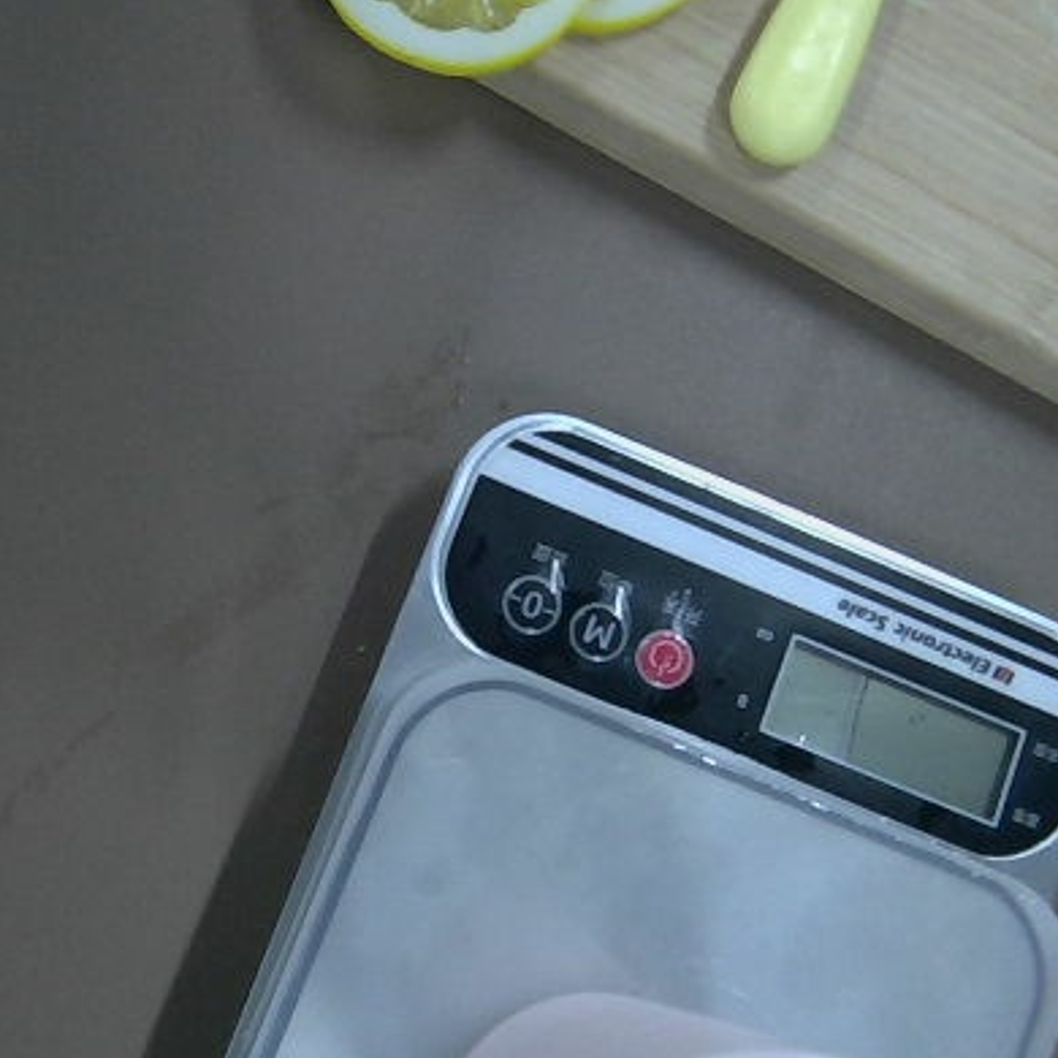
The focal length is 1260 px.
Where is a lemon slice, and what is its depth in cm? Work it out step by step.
Pixel: (459, 25)
Endpoints: (348, 24), (571, 24)
Size in the image = 571 - 348 = 223 px
True size: about 4.4 cm
Depth = focal length * true size / size in the image = 1260 * 4.4 / 223 = 24.9 cm
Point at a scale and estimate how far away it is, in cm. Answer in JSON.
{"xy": [695, 752], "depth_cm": 23.6}
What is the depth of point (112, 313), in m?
0.26
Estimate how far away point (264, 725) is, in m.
0.26
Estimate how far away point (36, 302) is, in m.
0.26
